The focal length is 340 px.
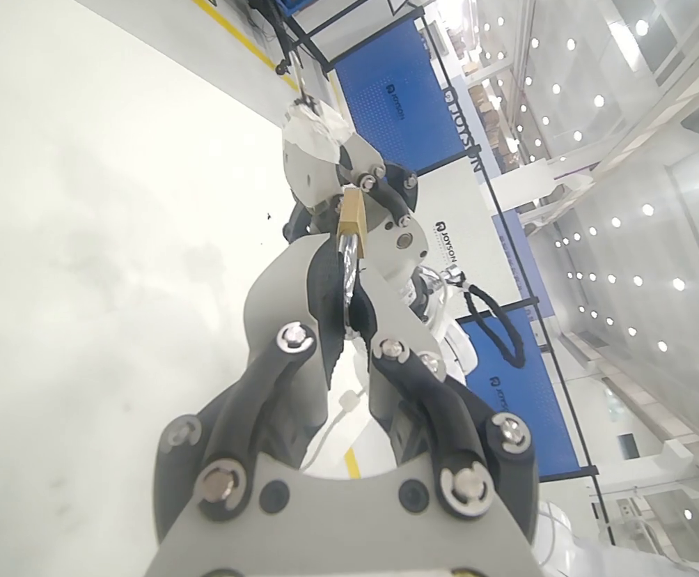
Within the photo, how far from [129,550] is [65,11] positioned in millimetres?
475

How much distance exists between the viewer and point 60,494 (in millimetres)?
211

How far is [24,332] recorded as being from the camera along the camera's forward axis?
0.705 ft

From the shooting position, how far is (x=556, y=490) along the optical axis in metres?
2.844

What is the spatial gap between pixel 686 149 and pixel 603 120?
1300 millimetres

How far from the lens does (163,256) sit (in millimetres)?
331

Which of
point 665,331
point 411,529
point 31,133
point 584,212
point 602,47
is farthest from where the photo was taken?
point 584,212

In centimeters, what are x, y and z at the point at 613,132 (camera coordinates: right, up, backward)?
(362.9, 213.1, -422.4)

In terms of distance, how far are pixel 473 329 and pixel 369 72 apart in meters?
2.780

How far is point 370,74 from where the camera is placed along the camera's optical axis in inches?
129.21

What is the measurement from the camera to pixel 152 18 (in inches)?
53.20

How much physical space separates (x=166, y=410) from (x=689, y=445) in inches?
258.52

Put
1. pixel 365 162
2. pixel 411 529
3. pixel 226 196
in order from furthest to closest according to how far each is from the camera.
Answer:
pixel 226 196 > pixel 365 162 > pixel 411 529

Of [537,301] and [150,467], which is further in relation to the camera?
[537,301]

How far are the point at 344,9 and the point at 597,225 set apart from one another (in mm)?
5326

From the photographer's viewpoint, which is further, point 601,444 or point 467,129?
point 601,444

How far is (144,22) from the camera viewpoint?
4.278 ft

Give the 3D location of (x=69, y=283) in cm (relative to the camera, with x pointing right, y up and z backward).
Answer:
(-21.5, 0.3, -24.8)

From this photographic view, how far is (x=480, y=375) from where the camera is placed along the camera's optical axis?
310.1 centimetres

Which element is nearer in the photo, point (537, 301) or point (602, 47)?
point (537, 301)

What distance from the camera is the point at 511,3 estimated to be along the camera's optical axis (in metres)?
4.227

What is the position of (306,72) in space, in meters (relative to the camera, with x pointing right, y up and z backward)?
(-0.407, 2.031, -2.983)

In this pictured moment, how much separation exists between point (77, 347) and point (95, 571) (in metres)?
0.152
